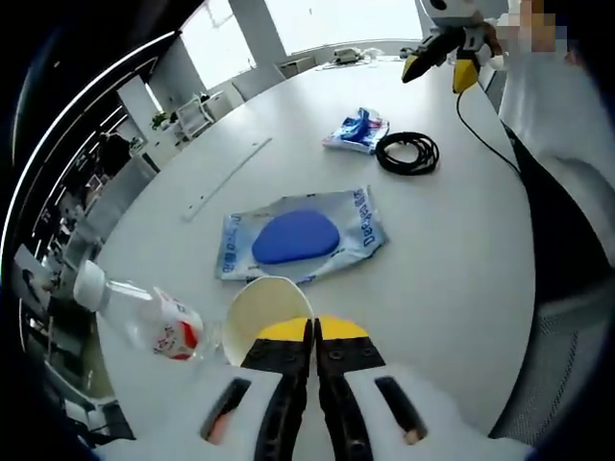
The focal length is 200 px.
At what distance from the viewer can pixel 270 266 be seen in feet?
0.772

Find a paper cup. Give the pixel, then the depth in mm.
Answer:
[264,307], 137 mm

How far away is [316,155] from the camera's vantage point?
1.205 feet

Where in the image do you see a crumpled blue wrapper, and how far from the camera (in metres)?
(357, 130), 0.343 metres

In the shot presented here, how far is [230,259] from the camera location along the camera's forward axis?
248mm

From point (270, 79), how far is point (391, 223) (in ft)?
5.090

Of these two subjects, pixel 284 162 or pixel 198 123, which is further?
pixel 198 123

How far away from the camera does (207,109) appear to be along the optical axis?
2487 mm

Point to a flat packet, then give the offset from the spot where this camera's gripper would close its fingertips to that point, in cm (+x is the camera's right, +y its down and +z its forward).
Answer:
[298,240], offset (-1.6, -3.6, 12.2)

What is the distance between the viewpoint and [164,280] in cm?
28.4

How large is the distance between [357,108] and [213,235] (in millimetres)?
474

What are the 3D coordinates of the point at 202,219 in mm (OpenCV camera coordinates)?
(-215, -17, 352)

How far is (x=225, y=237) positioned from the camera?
0.849 feet

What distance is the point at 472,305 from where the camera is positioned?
0.145m

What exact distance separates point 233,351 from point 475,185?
348mm

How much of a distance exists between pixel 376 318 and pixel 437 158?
0.825 ft

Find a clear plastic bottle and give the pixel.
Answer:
(138,317)

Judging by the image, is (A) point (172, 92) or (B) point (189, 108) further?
(A) point (172, 92)

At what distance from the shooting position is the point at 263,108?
0.721 meters

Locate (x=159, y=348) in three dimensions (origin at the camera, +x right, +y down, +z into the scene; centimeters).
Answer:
(-11.8, 9.2, 10.1)

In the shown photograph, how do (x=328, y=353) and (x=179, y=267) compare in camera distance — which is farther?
(x=179, y=267)

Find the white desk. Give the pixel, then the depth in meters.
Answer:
[452, 240], 0.193 meters
